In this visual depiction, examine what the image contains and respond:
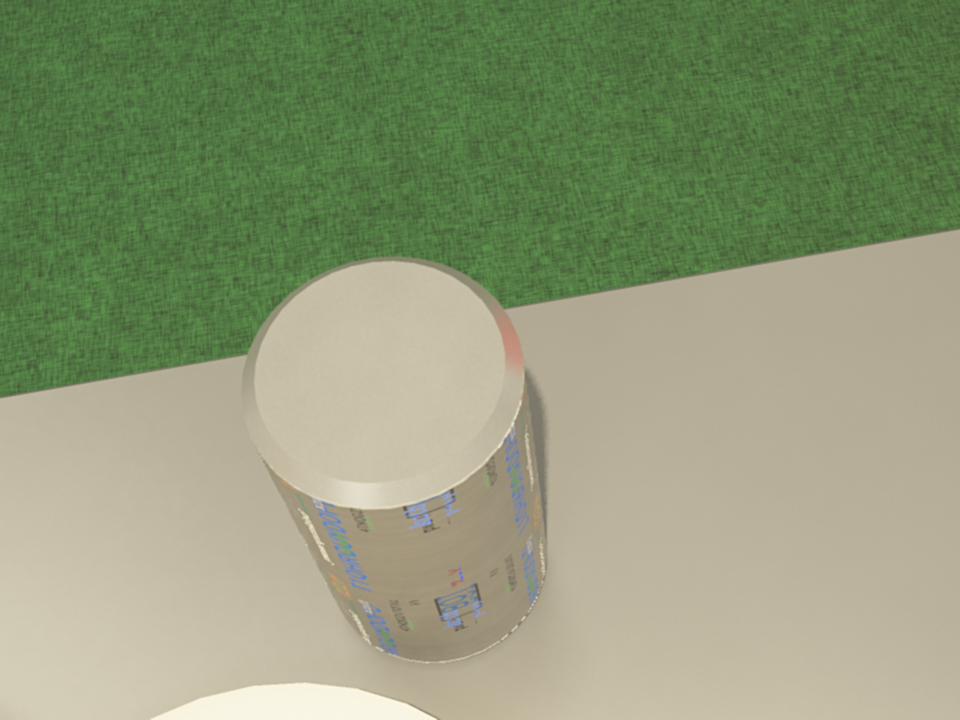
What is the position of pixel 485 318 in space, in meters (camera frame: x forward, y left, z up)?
(0.327, -0.001, 0.010)

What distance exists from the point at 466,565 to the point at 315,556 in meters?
0.04

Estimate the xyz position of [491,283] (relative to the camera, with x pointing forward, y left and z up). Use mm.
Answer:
(1259, -10, 68)

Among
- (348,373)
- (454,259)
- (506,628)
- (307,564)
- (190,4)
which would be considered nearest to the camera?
(348,373)

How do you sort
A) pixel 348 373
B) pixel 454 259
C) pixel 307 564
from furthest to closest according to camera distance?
pixel 454 259 > pixel 307 564 > pixel 348 373

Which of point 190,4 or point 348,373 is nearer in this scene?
point 348,373

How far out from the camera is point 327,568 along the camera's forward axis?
366mm

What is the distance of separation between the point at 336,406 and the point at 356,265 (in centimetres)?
3.8

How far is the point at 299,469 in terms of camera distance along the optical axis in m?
0.31

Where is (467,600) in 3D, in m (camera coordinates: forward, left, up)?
(0.371, 0.003, -0.063)

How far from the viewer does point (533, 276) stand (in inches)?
49.56

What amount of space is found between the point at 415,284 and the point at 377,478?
0.05 meters

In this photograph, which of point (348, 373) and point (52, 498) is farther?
point (52, 498)

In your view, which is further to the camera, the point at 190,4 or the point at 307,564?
the point at 190,4

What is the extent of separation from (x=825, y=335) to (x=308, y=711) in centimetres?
20.1

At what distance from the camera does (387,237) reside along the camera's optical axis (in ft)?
4.24

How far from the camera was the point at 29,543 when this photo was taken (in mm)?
444

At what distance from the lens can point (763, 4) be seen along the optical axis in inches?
54.73

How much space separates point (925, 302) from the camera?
0.46 m

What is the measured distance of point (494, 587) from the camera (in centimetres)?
37.5

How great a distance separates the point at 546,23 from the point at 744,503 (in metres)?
1.04

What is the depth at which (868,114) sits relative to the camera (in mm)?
1314

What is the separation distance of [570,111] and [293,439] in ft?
3.51
